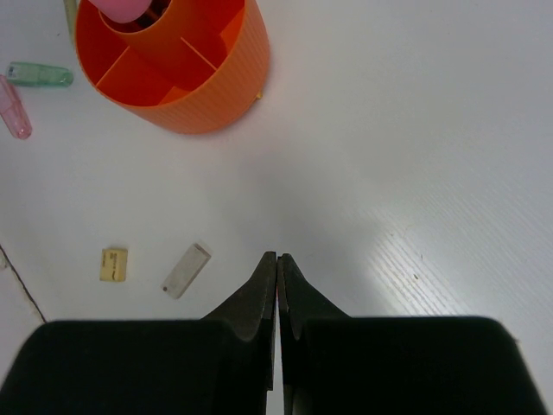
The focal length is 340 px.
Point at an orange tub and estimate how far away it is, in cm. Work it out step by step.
Location: (191, 75)
Edges: (82, 67), (268, 67)
Size in the image = 268 - 82 = 186 px
Physical size ≈ 15.2 cm
Depth = focal length · physical size / size in the image = 340 · 15.2 / 186 = 27.8 cm
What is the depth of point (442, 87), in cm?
30.0
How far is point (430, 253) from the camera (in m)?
0.29
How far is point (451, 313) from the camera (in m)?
0.28
